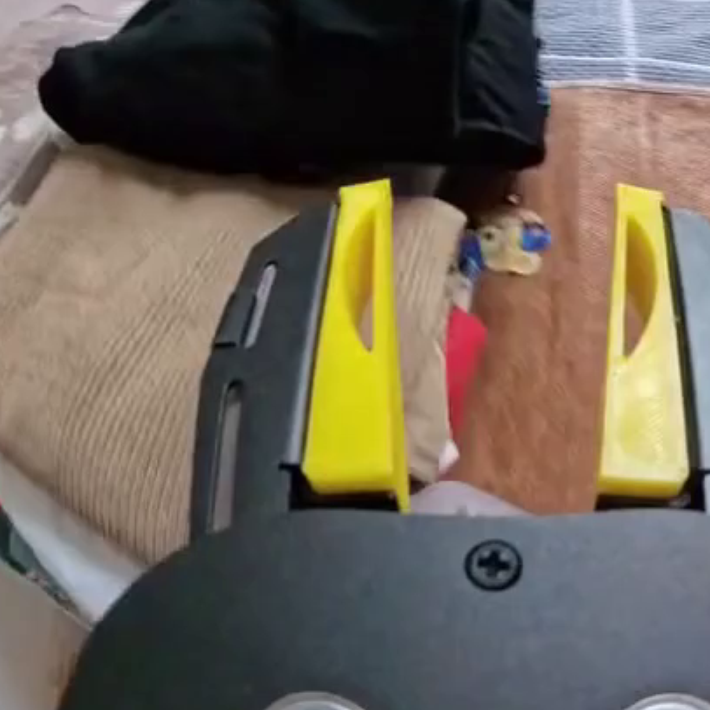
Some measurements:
Is the separation between the black sweatpants at (x=303, y=51) and the camera under 0.22 m?
[A] No [B] Yes
[A] No

Seen from the camera, which is farther off, pixel (x=439, y=394) or the small toy at (x=511, y=240)?
[A] the small toy at (x=511, y=240) [B] pixel (x=439, y=394)
[A] the small toy at (x=511, y=240)

Depth reading at pixel (x=501, y=23)?
[A] 0.388 m [B] 0.653 m [C] 1.846 m [D] 1.098 m
[A] 0.388 m

how far away is the black sweatpants at (x=303, y=51) from the small toy at (x=511, y=240)
[A] 0.595 m [B] 1.210 m [C] 2.460 m [D] 0.292 m
[D] 0.292 m

